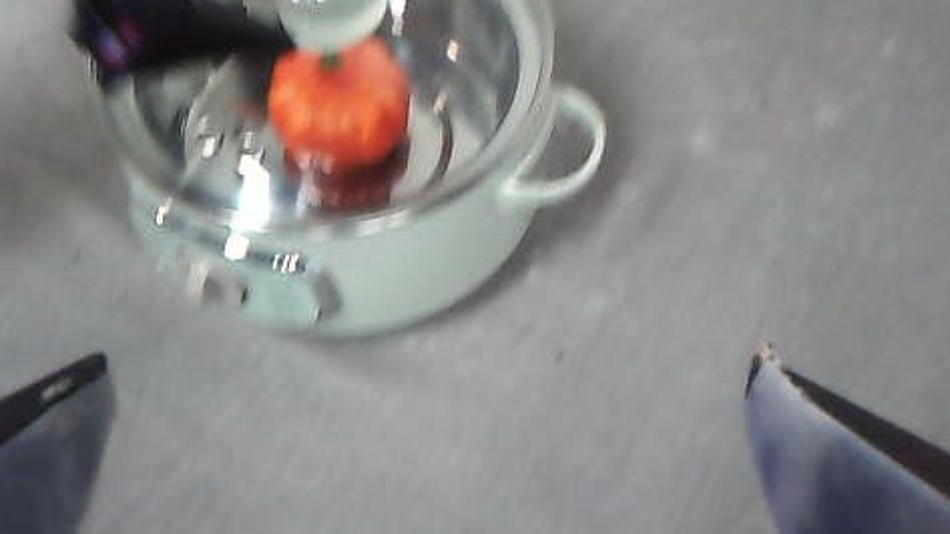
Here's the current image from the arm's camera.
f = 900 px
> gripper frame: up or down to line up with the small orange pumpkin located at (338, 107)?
down
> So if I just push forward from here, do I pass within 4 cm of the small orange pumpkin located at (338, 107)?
No
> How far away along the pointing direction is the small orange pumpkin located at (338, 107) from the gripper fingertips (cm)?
36.6
